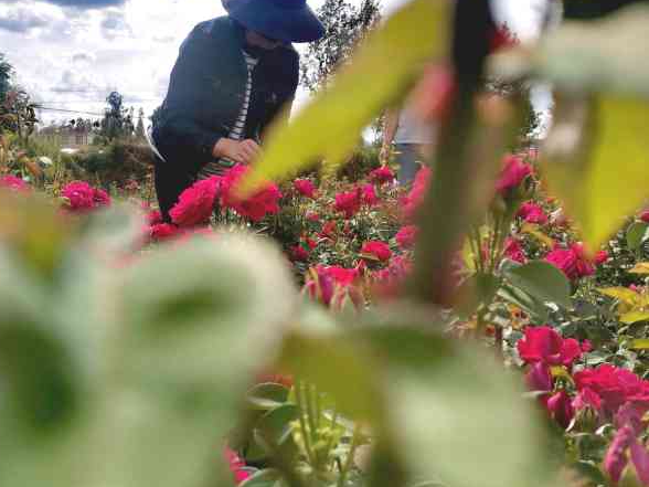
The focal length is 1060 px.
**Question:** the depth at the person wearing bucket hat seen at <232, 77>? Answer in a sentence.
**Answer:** The estimated depth of the person wearing bucket hat seen at <232, 77> from the camera is 10.9 feet.

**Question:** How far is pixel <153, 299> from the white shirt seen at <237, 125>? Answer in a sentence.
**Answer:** The white shirt seen at <237, 125> lies at a distance from pixel <153, 299> of about 7.8 feet.

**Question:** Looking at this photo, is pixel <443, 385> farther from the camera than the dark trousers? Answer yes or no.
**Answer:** No

